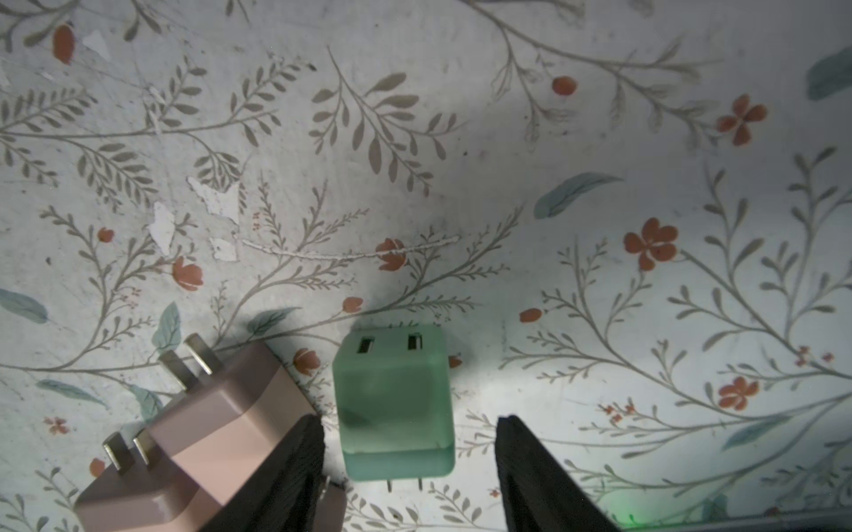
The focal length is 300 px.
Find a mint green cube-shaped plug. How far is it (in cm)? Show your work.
Pixel: (393, 400)
Edges: (336, 409), (451, 400)
Size in pixels = √((451 - 336)² + (409 - 400)²) = 115 px
True size ≈ 3.9 cm
Depth = focal length · true size / size in pixels = 300 · 3.9 / 115 = 10.2 cm
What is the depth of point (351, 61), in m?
0.101
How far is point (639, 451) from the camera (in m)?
0.138
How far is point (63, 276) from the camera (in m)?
0.121
